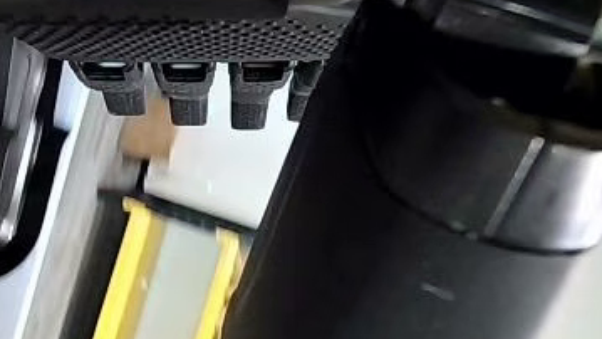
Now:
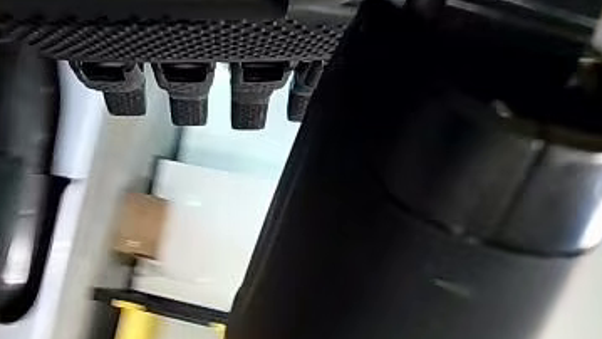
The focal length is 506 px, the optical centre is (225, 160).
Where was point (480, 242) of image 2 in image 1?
on the gripper
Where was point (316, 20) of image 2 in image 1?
on the gripper
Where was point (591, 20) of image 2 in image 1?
on the gripper
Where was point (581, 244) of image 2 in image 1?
on the gripper
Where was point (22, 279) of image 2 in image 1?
[18, 234]
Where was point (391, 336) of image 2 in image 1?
on the gripper
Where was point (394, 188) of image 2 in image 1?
on the gripper
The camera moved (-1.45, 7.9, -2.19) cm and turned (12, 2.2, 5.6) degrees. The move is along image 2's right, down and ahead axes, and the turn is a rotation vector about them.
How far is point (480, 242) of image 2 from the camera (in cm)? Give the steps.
Same point in image 1: it moves with the camera, so can't triangulate
Depth ≈ 6.3 cm
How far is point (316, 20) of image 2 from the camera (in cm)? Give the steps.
Same point in image 1: it moves with the camera, so can't triangulate
Depth ≈ 6.9 cm
